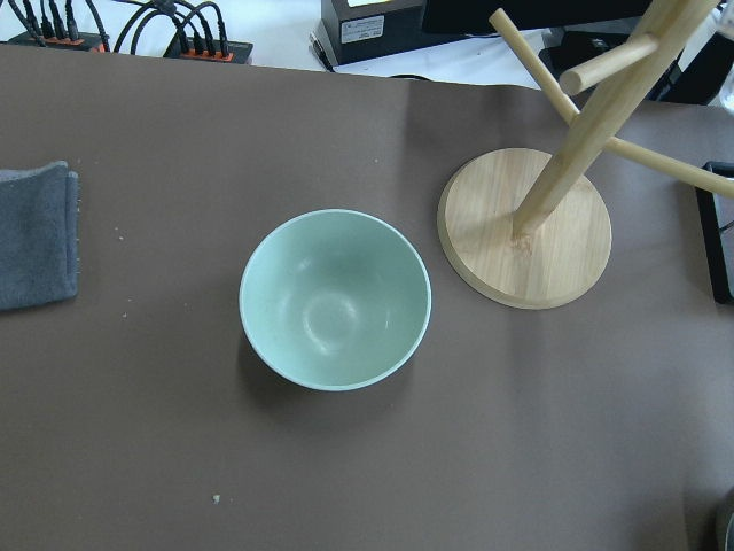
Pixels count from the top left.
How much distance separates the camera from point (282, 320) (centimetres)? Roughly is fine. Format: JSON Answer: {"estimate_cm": 40}
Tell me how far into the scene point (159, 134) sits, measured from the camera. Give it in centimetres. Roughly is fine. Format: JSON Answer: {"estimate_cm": 48}
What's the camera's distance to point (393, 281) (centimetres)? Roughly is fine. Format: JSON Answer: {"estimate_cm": 40}
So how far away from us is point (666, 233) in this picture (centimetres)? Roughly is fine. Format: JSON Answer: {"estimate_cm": 47}
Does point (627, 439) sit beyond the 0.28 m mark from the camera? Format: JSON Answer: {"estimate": true}
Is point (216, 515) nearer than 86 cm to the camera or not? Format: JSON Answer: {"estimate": true}
